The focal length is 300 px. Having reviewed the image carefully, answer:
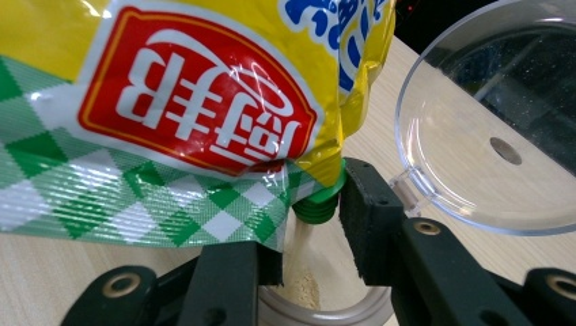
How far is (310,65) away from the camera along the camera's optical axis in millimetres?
69

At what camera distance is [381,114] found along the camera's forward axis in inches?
14.14

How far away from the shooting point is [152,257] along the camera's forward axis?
17.6 cm

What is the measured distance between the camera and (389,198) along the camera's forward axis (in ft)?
0.258

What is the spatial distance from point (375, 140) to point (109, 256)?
264mm

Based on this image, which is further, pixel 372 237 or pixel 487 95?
pixel 487 95

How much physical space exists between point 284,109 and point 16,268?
0.174 meters

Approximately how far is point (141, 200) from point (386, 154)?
0.288 m

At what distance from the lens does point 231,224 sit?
0.069 meters

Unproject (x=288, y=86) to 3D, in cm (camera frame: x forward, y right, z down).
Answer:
(6.8, 0.0, -1.8)

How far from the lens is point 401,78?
444 millimetres

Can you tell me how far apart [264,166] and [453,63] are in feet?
0.316

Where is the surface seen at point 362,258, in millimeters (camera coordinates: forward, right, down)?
(82, 21, 26)

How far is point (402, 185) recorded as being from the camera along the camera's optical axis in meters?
0.124

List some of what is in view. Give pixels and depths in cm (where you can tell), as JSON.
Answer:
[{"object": "pouch", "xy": [197, 107], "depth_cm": 6.2}, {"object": "clear cup", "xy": [319, 313]}, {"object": "table", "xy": [41, 270], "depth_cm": 15.4}, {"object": "clear lid", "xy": [476, 136]}]

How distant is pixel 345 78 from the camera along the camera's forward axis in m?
0.101

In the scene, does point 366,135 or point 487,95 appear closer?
point 487,95

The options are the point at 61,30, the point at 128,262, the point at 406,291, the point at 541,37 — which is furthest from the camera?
the point at 128,262
